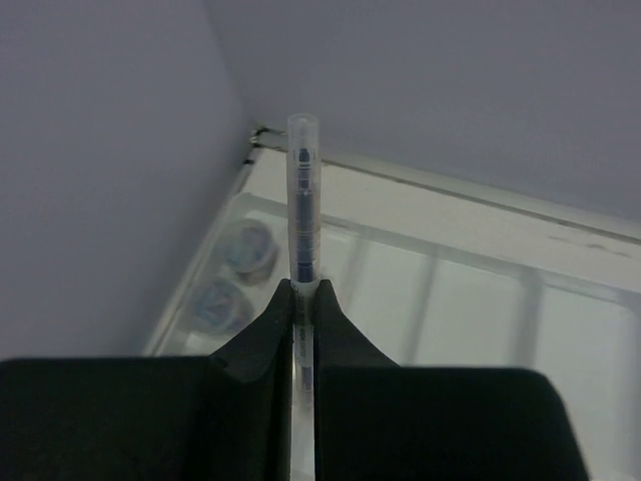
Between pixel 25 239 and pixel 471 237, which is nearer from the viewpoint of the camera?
pixel 25 239

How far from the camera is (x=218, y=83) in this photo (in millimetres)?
463

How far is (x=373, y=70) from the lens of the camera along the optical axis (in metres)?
0.383

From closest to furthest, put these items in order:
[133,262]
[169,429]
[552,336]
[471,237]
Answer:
[169,429] → [552,336] → [133,262] → [471,237]

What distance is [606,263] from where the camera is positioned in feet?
1.374

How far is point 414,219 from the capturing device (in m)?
0.464

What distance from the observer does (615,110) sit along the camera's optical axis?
327 millimetres

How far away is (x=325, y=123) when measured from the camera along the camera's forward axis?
0.482m

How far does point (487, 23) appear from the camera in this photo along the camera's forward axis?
0.301m

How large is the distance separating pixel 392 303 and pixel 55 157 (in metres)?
0.332

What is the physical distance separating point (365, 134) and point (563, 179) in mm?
225

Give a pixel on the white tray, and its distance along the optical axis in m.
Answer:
(471, 263), 0.421 m

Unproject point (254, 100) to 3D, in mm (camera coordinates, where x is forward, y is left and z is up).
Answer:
(495, 91, 182)

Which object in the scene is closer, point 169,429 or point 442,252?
point 169,429

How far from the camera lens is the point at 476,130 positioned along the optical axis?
0.403 metres

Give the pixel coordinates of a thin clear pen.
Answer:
(302, 191)

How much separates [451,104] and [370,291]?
0.208 meters

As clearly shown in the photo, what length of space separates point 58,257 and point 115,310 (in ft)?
0.334

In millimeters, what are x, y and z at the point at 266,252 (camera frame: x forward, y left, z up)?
(417, 64, -9)
